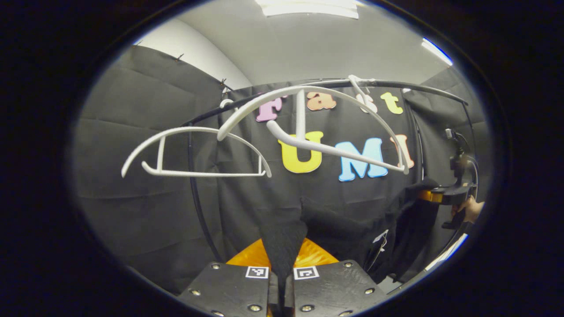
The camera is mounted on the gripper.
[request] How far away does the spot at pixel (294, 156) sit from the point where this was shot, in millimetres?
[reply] 955 mm
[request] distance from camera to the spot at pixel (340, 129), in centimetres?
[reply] 92.8 cm
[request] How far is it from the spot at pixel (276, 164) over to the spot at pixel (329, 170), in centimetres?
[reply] 36.8 cm
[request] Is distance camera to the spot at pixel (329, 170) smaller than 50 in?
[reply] Yes
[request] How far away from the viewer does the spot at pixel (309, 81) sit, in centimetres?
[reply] 106.1 cm
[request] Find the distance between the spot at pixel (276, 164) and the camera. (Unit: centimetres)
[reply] 97.3 cm
